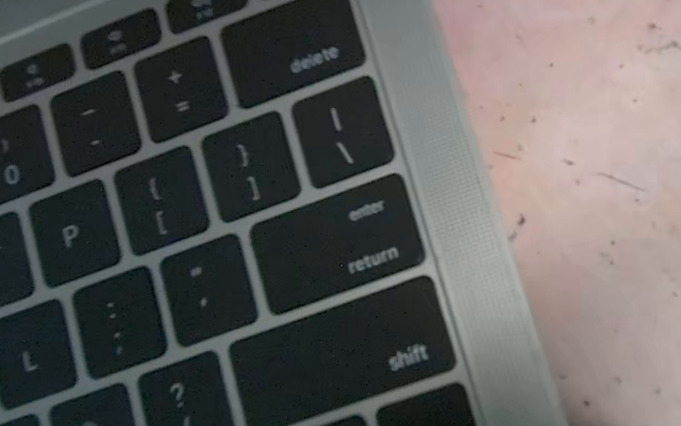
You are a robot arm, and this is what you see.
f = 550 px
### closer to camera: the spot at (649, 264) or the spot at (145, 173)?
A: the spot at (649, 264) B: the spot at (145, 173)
A

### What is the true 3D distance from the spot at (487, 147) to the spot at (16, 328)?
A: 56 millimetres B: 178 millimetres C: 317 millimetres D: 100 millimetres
D

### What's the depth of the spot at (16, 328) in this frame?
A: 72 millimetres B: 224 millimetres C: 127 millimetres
C

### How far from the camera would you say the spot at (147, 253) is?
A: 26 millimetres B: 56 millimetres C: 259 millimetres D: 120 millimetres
D

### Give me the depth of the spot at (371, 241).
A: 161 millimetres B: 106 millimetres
B

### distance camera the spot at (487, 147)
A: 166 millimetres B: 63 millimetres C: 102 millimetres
C

